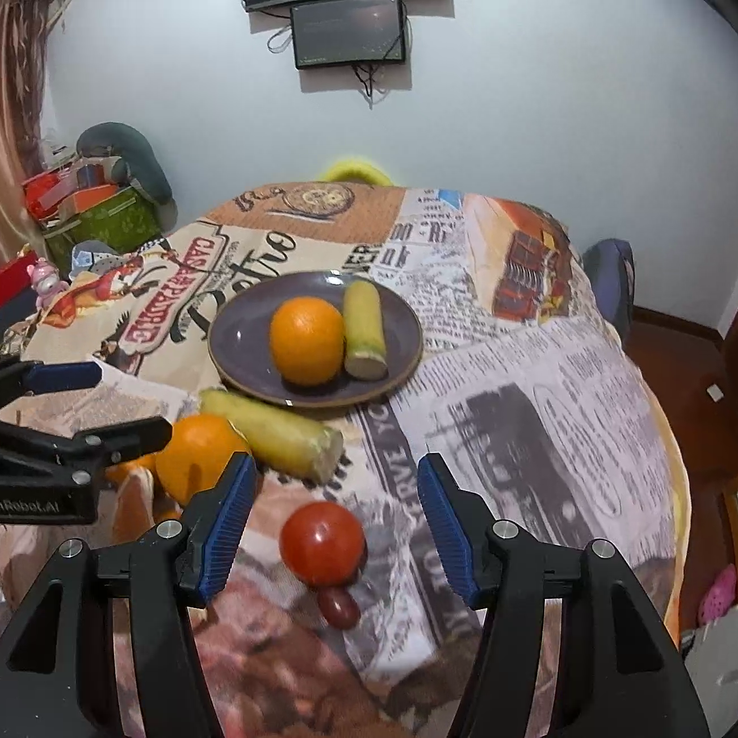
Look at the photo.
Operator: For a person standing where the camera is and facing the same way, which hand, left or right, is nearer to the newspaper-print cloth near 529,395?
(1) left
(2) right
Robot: 2
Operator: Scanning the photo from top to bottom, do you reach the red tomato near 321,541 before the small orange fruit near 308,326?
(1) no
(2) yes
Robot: 1
